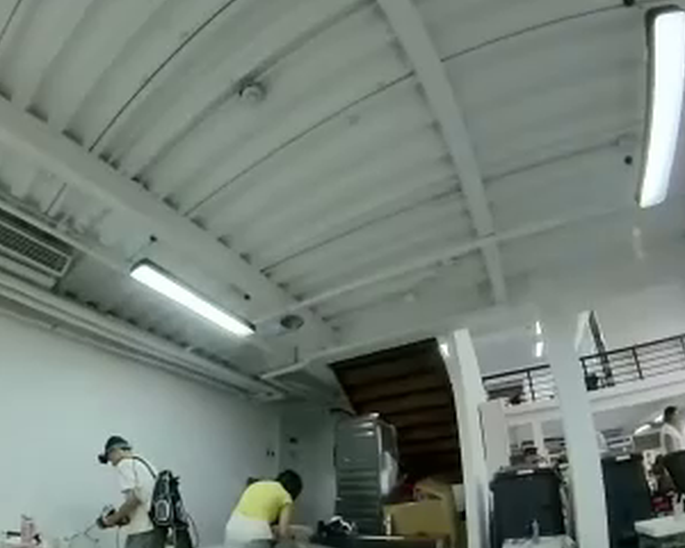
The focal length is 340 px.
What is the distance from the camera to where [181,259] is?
2.557m

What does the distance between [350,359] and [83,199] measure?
308.0cm

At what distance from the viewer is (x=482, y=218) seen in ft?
7.258

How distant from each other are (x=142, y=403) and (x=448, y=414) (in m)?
3.505

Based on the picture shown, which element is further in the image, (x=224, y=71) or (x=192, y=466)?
(x=192, y=466)

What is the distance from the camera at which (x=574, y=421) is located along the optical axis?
2.282 meters

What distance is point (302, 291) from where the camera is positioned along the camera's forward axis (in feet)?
10.048

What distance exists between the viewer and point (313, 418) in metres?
4.715

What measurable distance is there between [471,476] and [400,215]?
2182 mm

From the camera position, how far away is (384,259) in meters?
2.795

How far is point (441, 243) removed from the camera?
2.687 m

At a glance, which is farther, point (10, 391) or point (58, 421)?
point (58, 421)

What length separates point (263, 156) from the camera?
196.7 cm

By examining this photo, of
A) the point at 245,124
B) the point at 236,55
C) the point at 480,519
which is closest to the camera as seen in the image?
the point at 236,55

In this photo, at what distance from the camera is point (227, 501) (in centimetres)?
330.3

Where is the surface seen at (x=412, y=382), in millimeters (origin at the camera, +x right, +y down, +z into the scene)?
(837, 1222, 3882)

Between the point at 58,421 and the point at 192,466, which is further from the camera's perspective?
the point at 192,466

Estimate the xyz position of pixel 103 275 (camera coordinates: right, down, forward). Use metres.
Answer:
(-2.001, -0.091, 2.543)

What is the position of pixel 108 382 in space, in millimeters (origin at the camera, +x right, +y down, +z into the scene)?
(-2230, 940, 2687)

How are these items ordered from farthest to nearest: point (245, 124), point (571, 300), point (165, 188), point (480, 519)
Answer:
point (571, 300), point (480, 519), point (165, 188), point (245, 124)

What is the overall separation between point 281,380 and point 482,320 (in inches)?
95.74

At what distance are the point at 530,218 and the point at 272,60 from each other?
1.954m

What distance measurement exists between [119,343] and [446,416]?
3760 mm
